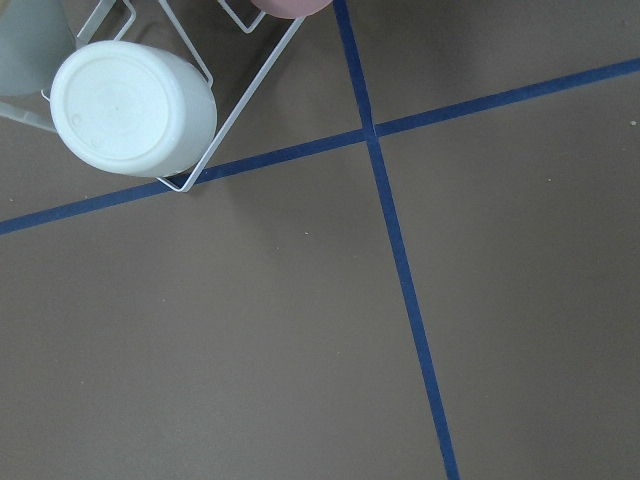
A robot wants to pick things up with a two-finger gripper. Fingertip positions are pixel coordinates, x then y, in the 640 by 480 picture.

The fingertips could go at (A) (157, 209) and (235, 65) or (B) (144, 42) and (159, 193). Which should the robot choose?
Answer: B

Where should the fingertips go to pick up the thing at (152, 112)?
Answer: [[112, 191], [174, 36]]

